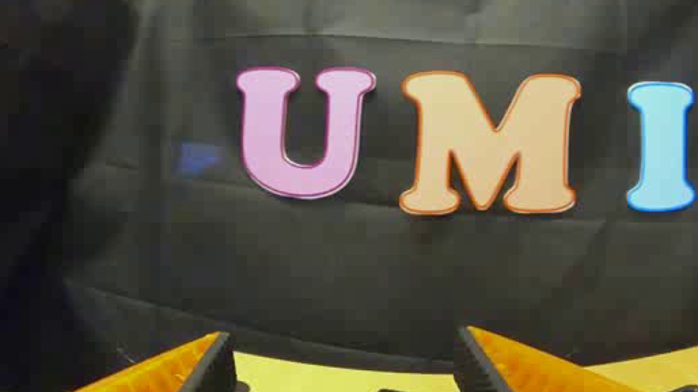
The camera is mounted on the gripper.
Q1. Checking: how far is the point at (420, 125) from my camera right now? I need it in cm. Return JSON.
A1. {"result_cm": 78.1}

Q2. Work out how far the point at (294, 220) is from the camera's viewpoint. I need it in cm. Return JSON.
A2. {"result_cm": 83.8}

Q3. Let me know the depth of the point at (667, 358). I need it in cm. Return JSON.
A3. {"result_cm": 60.9}

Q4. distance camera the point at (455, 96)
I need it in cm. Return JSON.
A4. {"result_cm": 76.2}

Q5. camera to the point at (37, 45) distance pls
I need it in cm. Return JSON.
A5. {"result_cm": 59.9}

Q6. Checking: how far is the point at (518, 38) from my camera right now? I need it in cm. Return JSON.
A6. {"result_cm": 73.0}

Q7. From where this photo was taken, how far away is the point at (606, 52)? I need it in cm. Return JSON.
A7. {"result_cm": 68.6}

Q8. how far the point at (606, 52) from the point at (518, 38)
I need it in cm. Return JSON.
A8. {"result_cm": 18.6}

